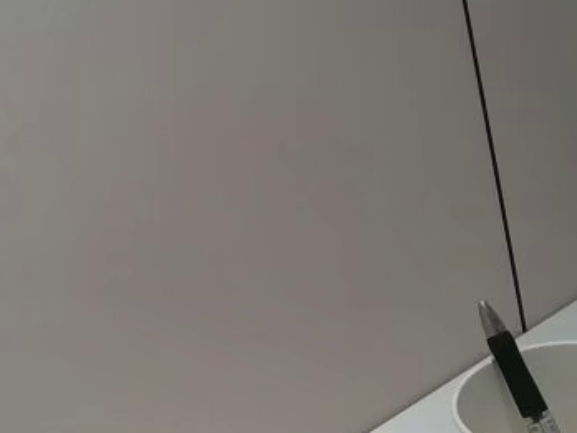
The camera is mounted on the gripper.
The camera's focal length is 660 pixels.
Tell me the distance from the camera to pixel 446,88. Roughly is fine. Reply in plain English.
=> Roughly 49 cm from the viewpoint.
Estimate the true distance between pixel 103,107 and pixel 347,105. Roughly is fine. Reply in plain English.
=> roughly 17 cm
From the camera's viewpoint, is pixel 103,107 closer in than pixel 347,105?
=> Yes
I'm trying to figure out how much farther back pixel 516,199 is than pixel 45,17. Any idea? Roughly is fine. Reply in plain English.
=> Pixel 516,199 is farther by 20 cm.
I want to know how far pixel 45,17 is from pixel 446,88. Roughly is fine. Reply in plain English.
=> That's roughly 29 cm.
what depth is pixel 171,47 at
Roughly is fine. Reply in plain English.
=> Its depth is about 38 cm.
Could you check if pixel 12,17 is closer to the camera than 70 cm?
=> Yes
Give the 3D distance separating pixel 516,199 and pixel 171,47. Roughly is fine. Reply in plain English.
=> Around 31 cm.
